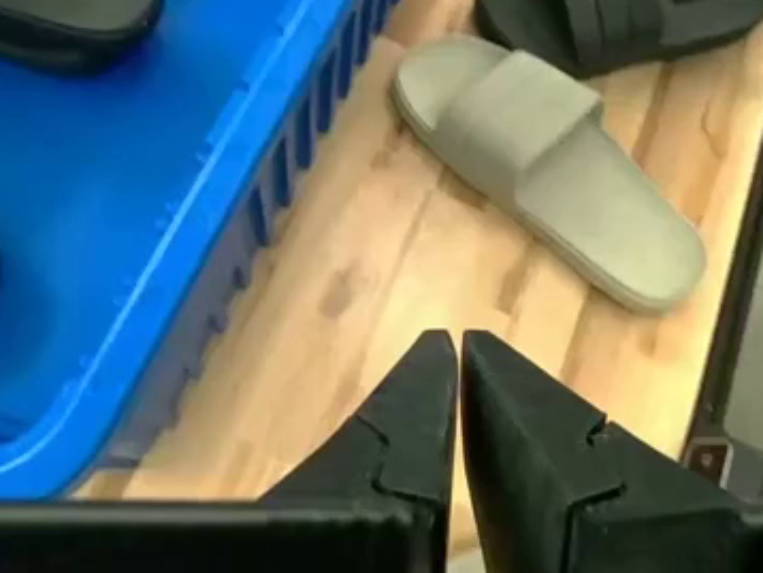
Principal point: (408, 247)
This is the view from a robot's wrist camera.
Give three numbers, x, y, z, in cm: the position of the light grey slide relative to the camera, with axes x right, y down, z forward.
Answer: (6.4, -8.6, 45.4)
